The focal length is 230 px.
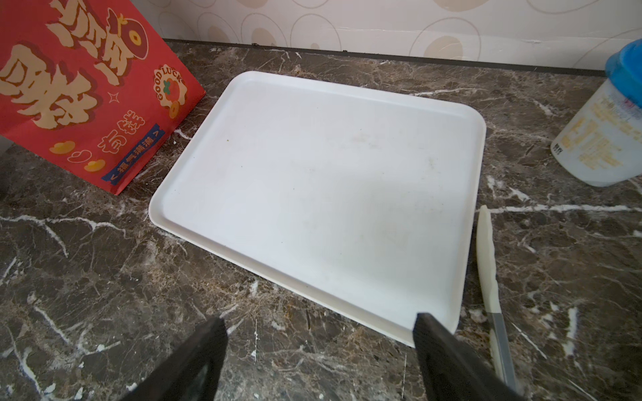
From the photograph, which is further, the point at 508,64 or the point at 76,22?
the point at 508,64

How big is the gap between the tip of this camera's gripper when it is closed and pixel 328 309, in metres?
0.146

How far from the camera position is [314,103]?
338 mm

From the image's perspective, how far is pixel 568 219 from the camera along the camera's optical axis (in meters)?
0.226

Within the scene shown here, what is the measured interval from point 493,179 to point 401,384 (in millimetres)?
220

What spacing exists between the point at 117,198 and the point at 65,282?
11.4 cm

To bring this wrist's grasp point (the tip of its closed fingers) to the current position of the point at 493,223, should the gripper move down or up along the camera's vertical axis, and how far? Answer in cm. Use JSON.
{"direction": "up", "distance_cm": 2.6}

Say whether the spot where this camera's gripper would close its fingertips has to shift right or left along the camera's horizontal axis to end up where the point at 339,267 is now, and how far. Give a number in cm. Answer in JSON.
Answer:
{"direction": "right", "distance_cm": 2.0}

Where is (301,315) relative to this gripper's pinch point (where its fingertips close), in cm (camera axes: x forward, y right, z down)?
(13.6, -1.9, 6.2)

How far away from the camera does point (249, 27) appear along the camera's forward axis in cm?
44.1

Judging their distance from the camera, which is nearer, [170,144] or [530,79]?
[530,79]

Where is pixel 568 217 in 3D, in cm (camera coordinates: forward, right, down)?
(22.6, 25.0, 1.8)

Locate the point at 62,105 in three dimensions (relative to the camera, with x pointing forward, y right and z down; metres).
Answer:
(0.238, -0.275, -0.093)

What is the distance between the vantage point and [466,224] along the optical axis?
0.232 meters

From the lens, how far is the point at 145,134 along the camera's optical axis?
32.1 centimetres

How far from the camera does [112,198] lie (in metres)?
0.335

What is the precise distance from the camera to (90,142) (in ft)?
0.880

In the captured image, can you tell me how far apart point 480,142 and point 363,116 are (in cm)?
14.4

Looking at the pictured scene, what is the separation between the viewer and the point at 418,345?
92 mm

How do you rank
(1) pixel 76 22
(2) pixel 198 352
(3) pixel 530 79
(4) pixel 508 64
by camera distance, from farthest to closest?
(4) pixel 508 64 → (3) pixel 530 79 → (1) pixel 76 22 → (2) pixel 198 352

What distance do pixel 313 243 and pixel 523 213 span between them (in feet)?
0.732

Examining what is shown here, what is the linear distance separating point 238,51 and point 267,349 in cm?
46.8

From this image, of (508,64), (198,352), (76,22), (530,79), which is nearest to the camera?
(198,352)

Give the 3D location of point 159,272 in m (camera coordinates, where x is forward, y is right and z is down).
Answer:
(0.275, -0.198, 0.085)

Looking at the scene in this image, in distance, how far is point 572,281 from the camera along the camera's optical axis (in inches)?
8.07

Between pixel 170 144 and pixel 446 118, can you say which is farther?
pixel 170 144

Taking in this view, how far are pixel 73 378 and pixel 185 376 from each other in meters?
0.311
